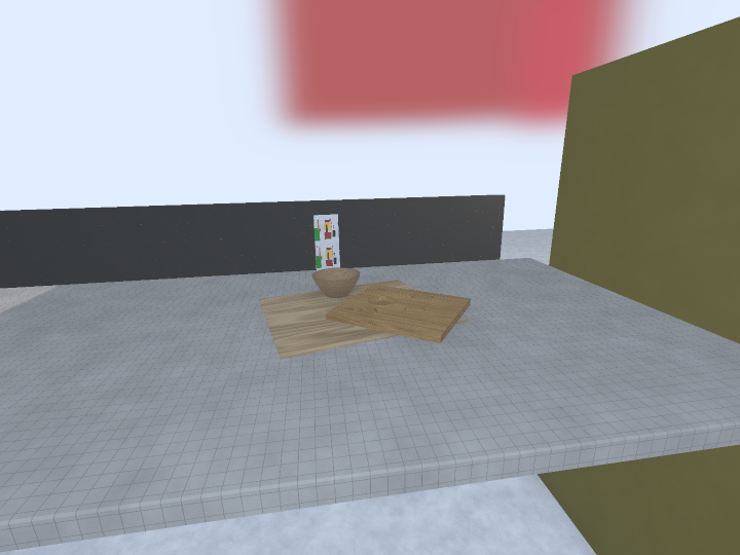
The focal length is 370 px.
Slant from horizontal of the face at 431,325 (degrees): 0
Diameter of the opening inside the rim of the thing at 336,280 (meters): 0.089
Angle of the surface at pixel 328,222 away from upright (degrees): 0
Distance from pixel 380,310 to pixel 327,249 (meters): 0.231
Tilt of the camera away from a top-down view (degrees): 73
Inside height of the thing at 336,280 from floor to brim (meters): 0.035
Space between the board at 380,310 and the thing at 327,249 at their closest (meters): 0.086
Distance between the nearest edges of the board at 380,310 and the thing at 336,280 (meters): 0.020
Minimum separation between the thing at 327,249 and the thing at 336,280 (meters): 0.017
